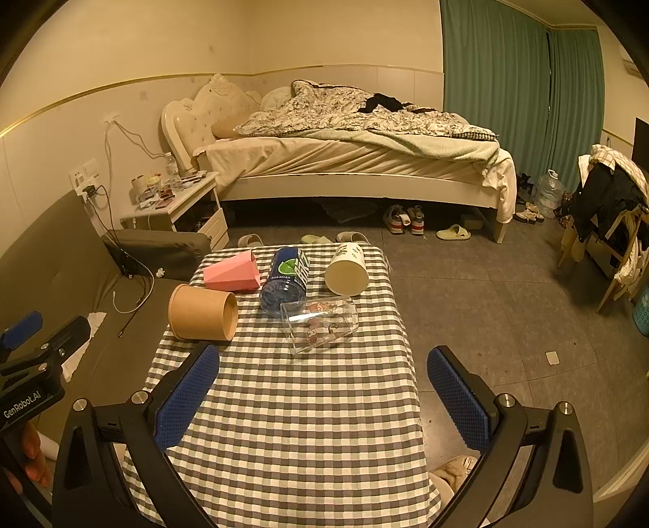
> Depth check: is the bed seen at (345, 154) in front of the table seen at (292, 406) from the camera's point of view? True or false?
False
> What distance separates the spot at (499, 199) from the camera? Roughly is fine. Reply in plain English.
Looks like 117 centimetres.
> What's the depth to the spot at (179, 228)? Roughly is fine. Reply in plain English.
The depth is 110 centimetres.
> How far into the scene is the spot at (171, 172), counting from the camera? Roughly is fine. Reply in plain English.
Roughly 97 centimetres from the viewpoint.
> Say whether the spot at (414, 143) is located less than 60 centimetres from the camera that shot this. True or false?
False
